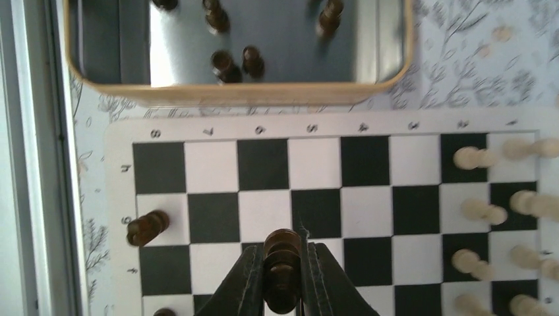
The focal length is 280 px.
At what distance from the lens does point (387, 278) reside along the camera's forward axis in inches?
8.20

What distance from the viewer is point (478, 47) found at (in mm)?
206

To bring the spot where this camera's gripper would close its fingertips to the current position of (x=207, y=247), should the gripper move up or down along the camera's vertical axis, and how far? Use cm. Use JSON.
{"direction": "down", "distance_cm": 2.9}

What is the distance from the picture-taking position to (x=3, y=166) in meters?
0.20

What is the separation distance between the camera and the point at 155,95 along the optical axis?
0.16 m

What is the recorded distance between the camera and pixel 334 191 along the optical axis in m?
0.20

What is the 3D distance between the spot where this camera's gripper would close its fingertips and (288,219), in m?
0.11

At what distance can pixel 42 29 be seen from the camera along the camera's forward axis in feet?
0.67

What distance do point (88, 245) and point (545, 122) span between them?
13.72 inches

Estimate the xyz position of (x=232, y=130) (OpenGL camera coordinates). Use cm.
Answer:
(-3.4, 2.1, -20.2)

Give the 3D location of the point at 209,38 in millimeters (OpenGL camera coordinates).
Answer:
(-50, 86, -198)

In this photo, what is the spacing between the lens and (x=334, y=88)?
14.8 cm

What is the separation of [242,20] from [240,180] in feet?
0.37

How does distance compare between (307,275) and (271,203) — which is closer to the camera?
(307,275)

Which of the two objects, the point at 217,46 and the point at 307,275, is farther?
the point at 217,46

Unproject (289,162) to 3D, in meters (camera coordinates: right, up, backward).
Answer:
(0.006, -0.002, -0.204)

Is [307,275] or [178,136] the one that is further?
[178,136]

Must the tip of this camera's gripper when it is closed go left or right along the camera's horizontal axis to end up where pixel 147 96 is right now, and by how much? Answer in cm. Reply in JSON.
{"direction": "left", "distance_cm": 8.0}

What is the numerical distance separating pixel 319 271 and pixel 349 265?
0.500 ft

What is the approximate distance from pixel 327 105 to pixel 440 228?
124mm

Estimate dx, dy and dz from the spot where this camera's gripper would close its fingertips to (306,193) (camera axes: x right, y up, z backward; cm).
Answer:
(1.6, 1.0, -11.0)

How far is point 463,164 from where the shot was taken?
0.663 ft

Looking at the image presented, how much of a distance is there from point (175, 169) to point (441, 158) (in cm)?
19.4

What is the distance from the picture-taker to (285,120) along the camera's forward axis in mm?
203

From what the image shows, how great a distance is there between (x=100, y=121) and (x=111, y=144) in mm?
19
